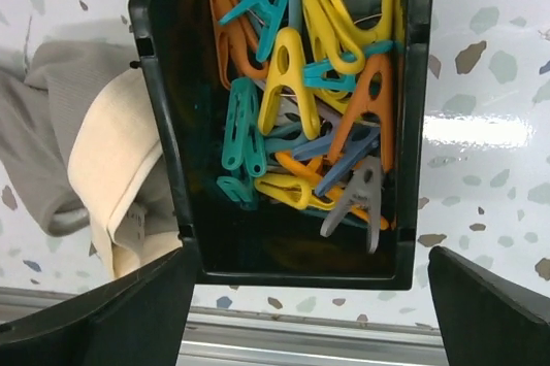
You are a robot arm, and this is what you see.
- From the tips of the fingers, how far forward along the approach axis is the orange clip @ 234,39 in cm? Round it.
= 12
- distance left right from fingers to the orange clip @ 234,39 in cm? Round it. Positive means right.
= -4
